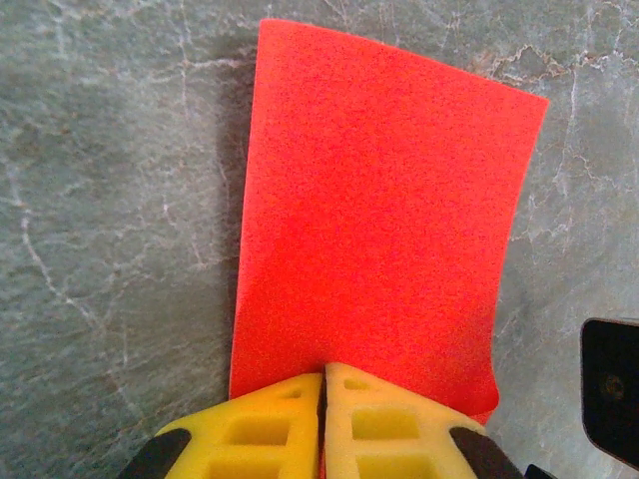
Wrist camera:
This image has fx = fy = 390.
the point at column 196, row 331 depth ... 7.3cm
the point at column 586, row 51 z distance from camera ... 14.2cm
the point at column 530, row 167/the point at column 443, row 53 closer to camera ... The point at column 443, row 53
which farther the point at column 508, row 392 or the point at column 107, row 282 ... The point at column 508, row 392
